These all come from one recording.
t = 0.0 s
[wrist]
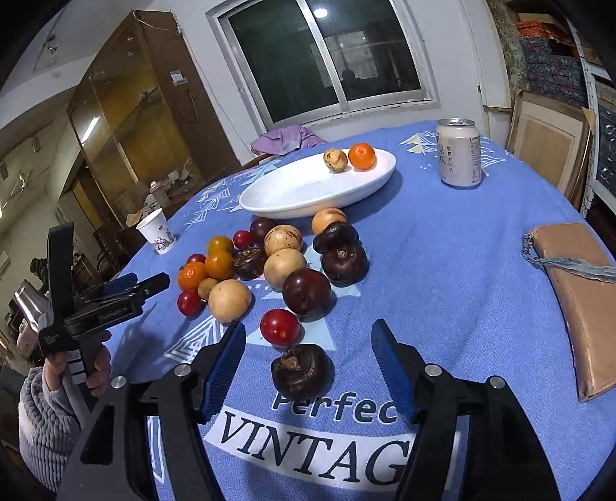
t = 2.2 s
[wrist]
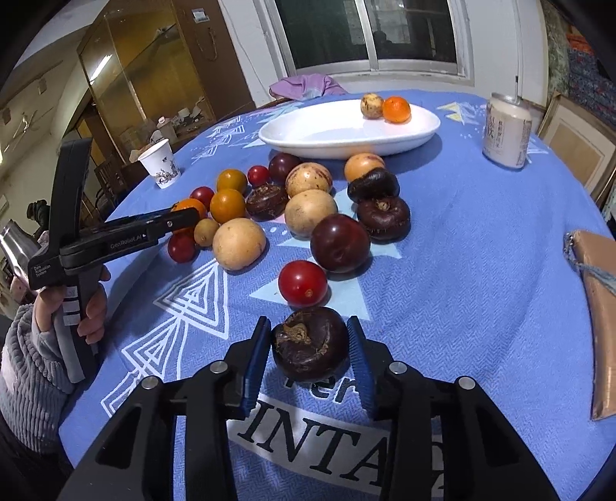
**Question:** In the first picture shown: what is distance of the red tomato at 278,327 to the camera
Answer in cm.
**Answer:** 17.1 cm.

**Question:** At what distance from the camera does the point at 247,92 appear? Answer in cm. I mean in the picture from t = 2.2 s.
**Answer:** 122.3 cm.

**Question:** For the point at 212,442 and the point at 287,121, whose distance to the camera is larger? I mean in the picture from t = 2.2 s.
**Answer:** The point at 287,121.

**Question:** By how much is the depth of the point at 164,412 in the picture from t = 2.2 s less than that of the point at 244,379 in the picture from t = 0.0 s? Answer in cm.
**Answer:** 11.4 cm.

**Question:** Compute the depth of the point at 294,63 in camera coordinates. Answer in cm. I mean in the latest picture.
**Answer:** 115.1 cm.

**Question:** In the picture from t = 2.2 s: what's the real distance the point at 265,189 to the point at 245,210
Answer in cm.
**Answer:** 2.9 cm.

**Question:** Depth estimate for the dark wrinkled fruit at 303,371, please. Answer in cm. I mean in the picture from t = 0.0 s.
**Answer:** 13.9 cm.

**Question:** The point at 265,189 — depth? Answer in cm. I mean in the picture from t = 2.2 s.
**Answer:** 22.4 cm.

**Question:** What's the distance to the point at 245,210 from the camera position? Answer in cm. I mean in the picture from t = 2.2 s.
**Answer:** 22.8 cm.

